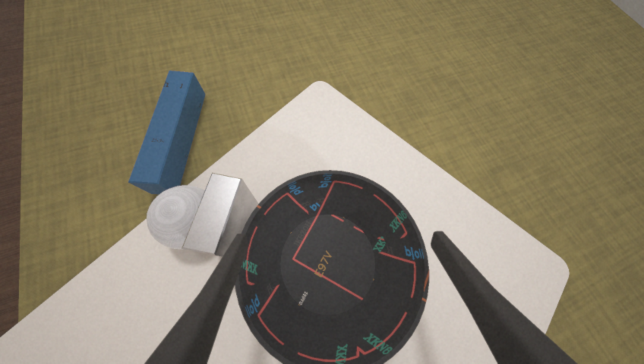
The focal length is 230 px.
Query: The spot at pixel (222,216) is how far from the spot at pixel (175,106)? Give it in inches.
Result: ~5 inches.
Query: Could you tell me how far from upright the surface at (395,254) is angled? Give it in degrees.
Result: ~34°.
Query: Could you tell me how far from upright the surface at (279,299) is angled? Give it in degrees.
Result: ~37°.
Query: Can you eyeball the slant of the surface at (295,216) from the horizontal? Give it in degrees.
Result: ~53°.
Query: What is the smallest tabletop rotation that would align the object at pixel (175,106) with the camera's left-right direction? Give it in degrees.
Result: ~88°.
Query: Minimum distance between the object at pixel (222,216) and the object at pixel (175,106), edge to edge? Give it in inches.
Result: ~2 inches.
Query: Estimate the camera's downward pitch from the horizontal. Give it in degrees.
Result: ~69°.
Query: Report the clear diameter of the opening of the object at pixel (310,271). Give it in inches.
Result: ~4 inches.
